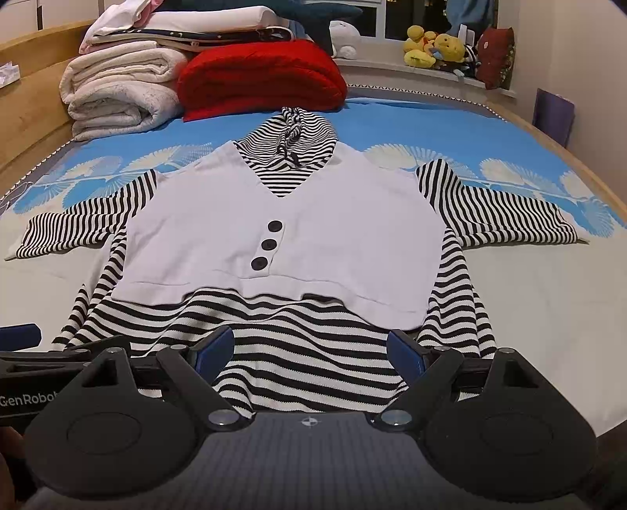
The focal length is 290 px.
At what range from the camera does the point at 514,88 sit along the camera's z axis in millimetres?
1109

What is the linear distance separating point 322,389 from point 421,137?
2.503 feet

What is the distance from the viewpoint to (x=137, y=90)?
0.79 metres

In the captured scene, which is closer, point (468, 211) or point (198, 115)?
point (468, 211)

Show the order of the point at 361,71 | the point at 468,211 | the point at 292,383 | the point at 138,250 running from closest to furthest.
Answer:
the point at 292,383
the point at 138,250
the point at 468,211
the point at 361,71

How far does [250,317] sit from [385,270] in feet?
0.55

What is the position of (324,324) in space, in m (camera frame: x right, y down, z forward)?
(0.012, 0.062, 0.296)

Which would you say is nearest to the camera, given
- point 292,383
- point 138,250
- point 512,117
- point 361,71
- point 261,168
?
point 292,383

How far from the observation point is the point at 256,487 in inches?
1.49

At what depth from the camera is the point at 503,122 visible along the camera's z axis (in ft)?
3.27

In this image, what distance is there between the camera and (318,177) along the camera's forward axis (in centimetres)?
54.2

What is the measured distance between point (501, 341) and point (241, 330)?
0.29 metres

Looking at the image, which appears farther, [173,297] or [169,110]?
[169,110]

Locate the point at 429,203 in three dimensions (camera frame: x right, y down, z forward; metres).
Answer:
(0.204, -0.105, 0.477)

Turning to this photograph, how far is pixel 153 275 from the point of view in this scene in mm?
346

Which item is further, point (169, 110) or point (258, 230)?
point (169, 110)

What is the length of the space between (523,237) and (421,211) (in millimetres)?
192

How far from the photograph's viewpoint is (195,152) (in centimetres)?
67.3

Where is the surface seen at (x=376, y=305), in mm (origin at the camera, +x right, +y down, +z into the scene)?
(70, 44, 312)

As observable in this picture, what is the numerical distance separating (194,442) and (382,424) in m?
0.04

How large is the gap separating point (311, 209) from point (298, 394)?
29.4 centimetres

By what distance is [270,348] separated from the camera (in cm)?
26.4

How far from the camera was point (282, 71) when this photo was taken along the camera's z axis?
80.2cm
